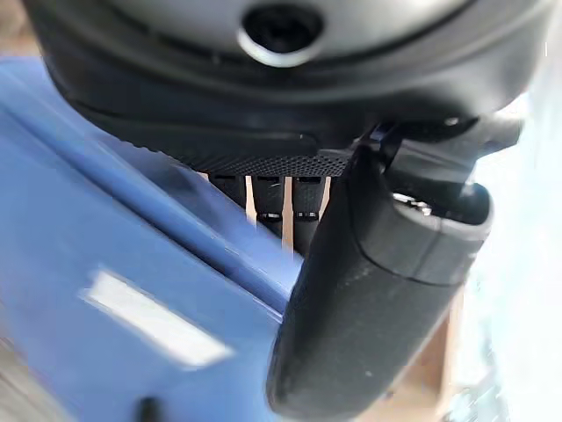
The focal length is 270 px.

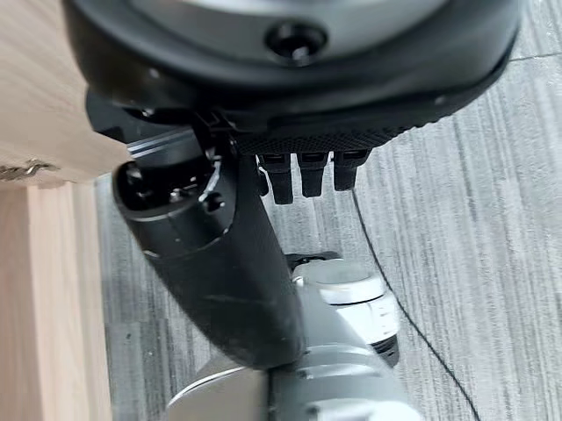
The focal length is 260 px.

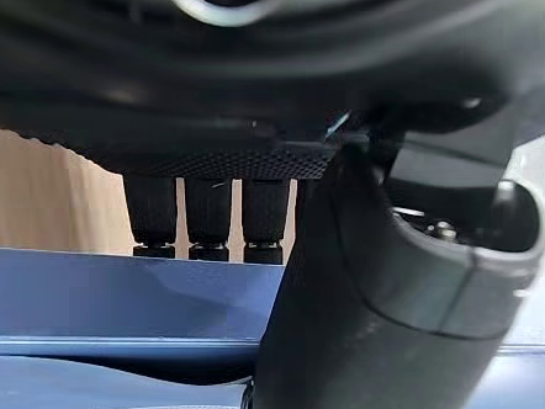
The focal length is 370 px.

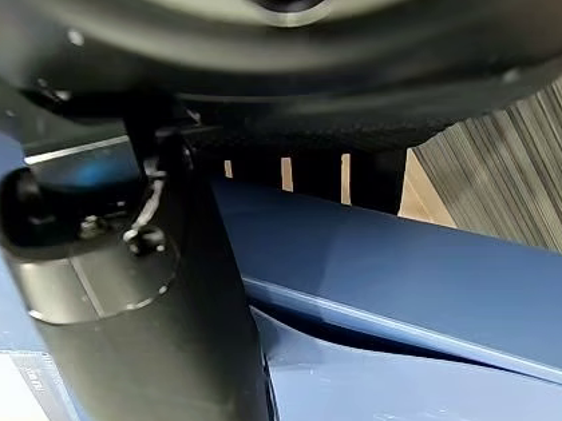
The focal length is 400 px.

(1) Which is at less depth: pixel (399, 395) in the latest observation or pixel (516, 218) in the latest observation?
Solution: pixel (399, 395) in the latest observation
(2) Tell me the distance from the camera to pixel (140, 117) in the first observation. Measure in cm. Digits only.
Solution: 5.3
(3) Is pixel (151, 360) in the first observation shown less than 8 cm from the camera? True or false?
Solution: False.
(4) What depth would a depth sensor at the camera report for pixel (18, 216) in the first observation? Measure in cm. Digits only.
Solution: 14.8
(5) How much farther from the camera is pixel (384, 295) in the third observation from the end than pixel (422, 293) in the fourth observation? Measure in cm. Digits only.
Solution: 19.5
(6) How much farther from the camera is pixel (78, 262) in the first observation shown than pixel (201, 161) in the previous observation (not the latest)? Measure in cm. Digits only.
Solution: 5.7
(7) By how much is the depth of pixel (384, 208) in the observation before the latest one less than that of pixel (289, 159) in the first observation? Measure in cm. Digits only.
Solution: 4.0
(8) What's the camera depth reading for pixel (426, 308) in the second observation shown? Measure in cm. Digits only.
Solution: 51.3
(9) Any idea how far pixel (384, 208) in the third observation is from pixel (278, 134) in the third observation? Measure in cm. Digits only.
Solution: 2.4
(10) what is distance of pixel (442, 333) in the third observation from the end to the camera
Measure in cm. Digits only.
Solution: 50.6
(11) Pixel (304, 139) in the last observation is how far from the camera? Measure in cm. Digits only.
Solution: 7.2
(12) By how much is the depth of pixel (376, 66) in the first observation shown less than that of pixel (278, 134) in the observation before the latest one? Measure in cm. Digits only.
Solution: 2.6
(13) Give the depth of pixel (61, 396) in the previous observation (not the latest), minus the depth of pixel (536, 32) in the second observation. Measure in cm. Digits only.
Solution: -42.8
